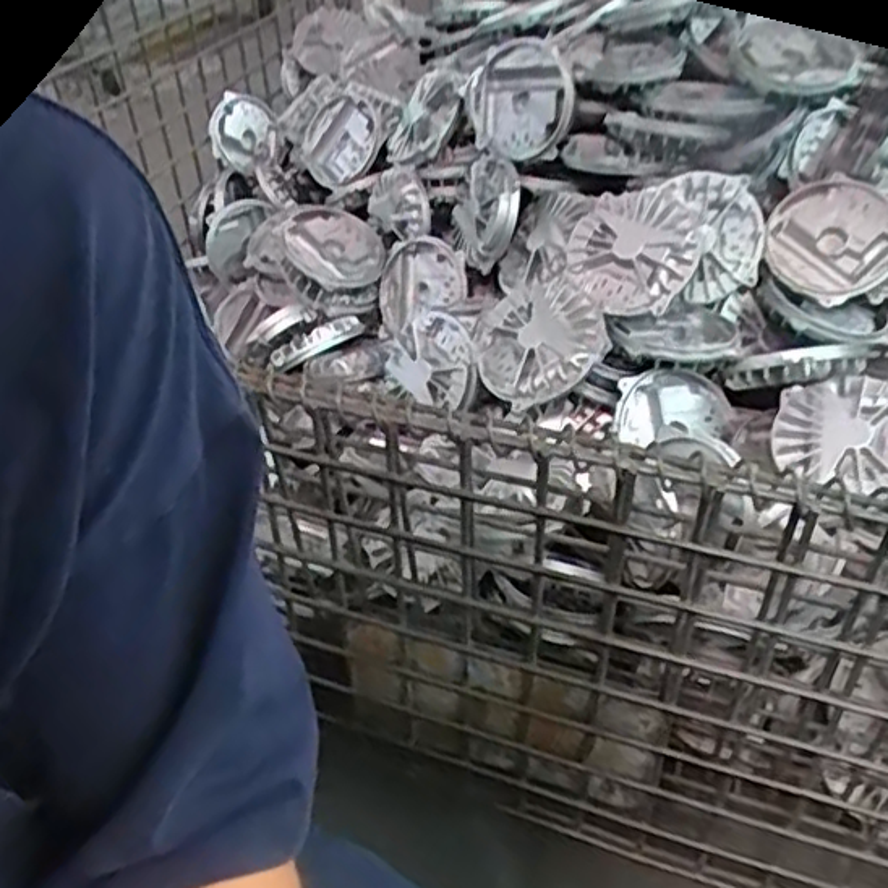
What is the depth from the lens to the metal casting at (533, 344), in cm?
75.4
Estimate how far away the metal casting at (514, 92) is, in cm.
91.5
